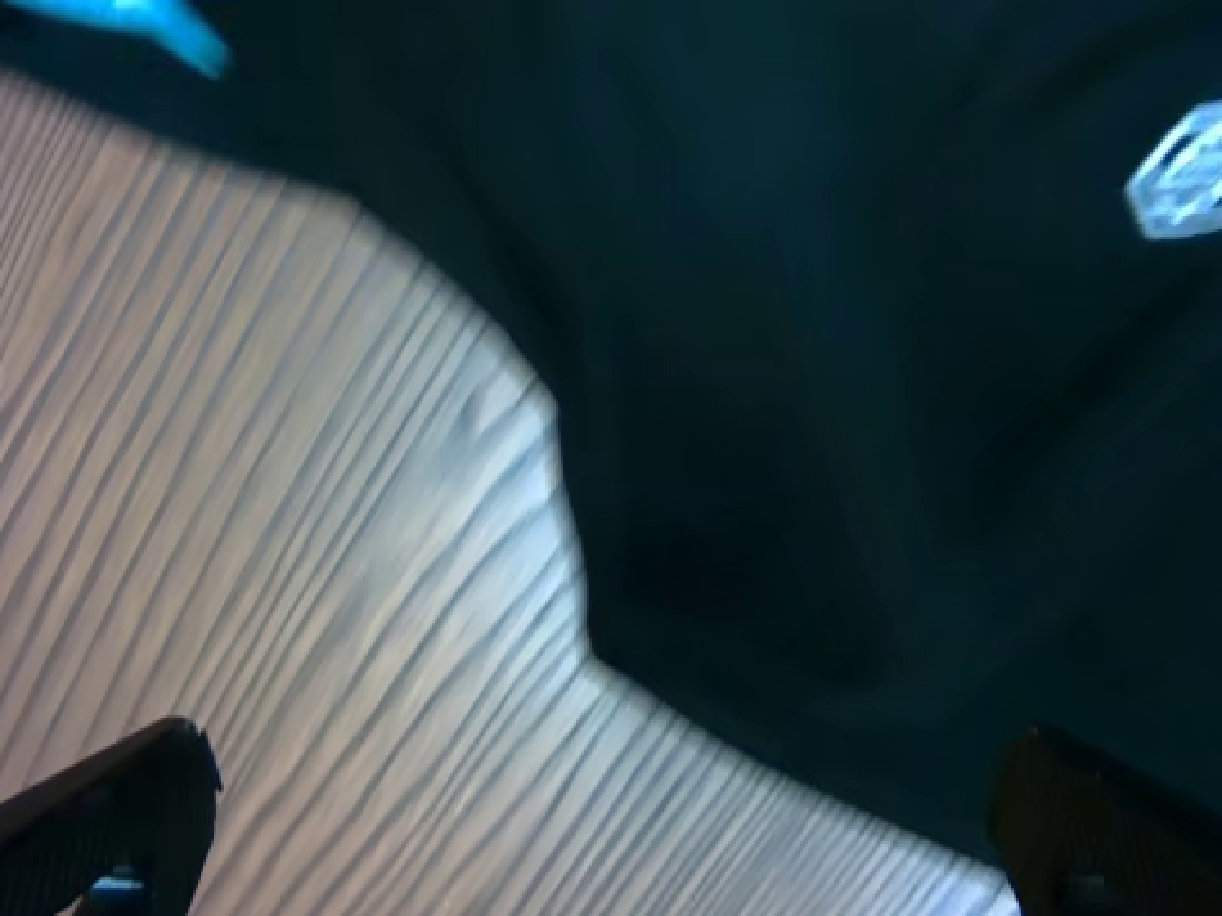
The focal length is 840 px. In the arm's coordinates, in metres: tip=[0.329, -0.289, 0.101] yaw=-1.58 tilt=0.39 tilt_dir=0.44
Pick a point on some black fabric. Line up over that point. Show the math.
Black fabric: at (1002, 451)
Spot straight below the gripper: (681, 575)
Gap right in the image: about 0.069 m
Gap up in the image: about 0.031 m
Image right, in the arm's axes = (cos(yaw), sin(yaw)) = (cos(-1.58), sin(-1.58)) = (-0.009, -1.000)
Image up, in the arm's axes = (-sin(yaw), cos(yaw)) = (1.000, -0.009)
Move = gap right * image right + gap up * image up = 0.069 * (-0.009, -1.000) + 0.031 * (1.000, -0.009) = (0.030, -0.069) m
New position = tip + move = (0.329, -0.289) + (0.030, -0.069) = (0.359, -0.358) m
Distance to move = sqrt(0.030^2 + (-0.069)^2) = 0.075 m
Already lined up (within 0.02 m)? 0.075 >= 0.02, so no
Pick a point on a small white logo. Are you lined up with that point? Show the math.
Small white logo: at (1202, 178)
Spot straight below the gripper: (681, 575)
Gap right in the image: about 0.100 m
Gap up in the image: about 0.085 m
Image right, in the arm's axes = (cos(yaw), sin(yaw)) = (cos(-1.58), sin(-1.58)) = (-0.009, -1.000)
Image up, in the arm's axes = (-sin(yaw), cos(yaw)) = (1.000, -0.009)
Move = gap right * image right + gap up * image up = 0.100 * (-0.009, -1.000) + 0.085 * (1.000, -0.009) = (0.084, -0.101) m
New position = tip + move = (0.329, -0.289) + (0.084, -0.101) = (0.413, -0.390) m
Distance to move = sqrt(0.084^2 + (-0.101)^2) = 0.131 m
Lined up (within 0.02 m)? 0.131 >= 0.02, so no
